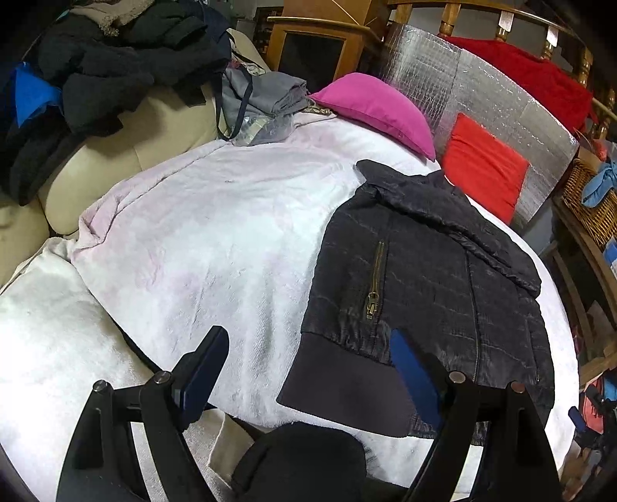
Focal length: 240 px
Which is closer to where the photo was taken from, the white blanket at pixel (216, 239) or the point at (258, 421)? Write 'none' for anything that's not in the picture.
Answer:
The point at (258, 421).
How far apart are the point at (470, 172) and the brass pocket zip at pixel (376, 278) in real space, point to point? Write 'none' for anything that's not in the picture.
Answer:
0.767 m.
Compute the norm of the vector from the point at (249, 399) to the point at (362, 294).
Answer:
0.160 m.
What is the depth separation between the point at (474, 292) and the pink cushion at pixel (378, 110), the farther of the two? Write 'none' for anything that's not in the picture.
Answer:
0.218 m.
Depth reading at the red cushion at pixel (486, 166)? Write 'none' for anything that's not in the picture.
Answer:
0.669 m.
